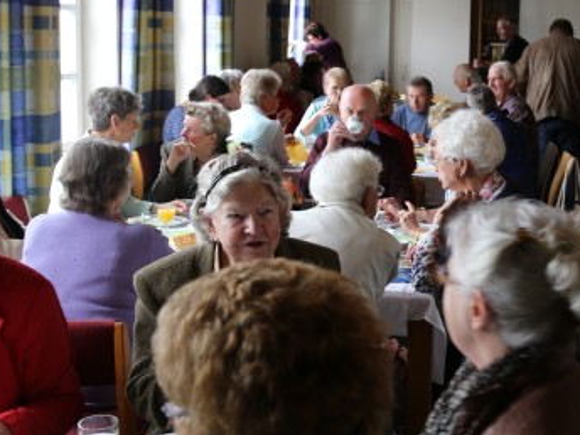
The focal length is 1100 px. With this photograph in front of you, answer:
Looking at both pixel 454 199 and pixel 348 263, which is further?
pixel 454 199

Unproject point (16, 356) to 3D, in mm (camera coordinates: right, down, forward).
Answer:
(-638, 324, 2560)

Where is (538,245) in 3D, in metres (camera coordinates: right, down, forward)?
(0.43, 0.05, 1.89)

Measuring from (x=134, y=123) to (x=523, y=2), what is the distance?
1007 cm

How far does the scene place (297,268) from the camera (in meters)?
1.28

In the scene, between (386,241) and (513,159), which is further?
(513,159)

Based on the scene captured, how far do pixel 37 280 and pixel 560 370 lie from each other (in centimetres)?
134

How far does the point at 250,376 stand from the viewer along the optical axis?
1151 millimetres

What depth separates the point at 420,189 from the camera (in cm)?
642

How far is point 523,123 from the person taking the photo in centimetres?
720

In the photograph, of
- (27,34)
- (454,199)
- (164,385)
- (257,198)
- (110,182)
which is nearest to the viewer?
(164,385)

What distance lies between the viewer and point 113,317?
3.44m

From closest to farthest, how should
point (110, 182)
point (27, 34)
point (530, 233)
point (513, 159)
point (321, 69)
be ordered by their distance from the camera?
point (530, 233) < point (110, 182) < point (27, 34) < point (513, 159) < point (321, 69)

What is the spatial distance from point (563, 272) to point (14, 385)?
4.40 ft

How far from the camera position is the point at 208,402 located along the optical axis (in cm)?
117

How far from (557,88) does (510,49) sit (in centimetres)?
305

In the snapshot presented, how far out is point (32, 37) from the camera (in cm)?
505

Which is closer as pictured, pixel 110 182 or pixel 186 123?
pixel 110 182

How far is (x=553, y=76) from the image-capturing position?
964 cm

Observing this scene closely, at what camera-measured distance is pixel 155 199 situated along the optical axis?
581 centimetres

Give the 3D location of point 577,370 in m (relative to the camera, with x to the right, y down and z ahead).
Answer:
(0.47, 0.25, 1.80)

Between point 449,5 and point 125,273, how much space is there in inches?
456

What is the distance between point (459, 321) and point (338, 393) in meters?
0.80
